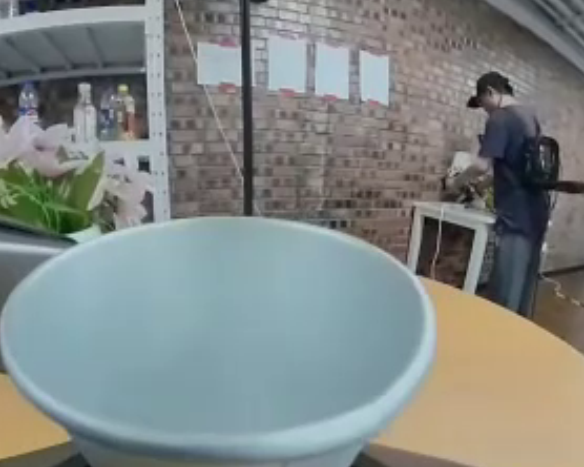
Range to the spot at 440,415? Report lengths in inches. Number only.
10.0
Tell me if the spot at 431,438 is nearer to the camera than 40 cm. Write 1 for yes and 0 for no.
1
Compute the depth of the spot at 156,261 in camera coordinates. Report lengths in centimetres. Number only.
7.8
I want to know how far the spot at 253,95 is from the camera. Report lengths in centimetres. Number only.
157.7
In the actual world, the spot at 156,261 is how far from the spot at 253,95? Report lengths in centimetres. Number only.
166.6
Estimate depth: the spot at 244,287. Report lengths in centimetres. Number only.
8.4
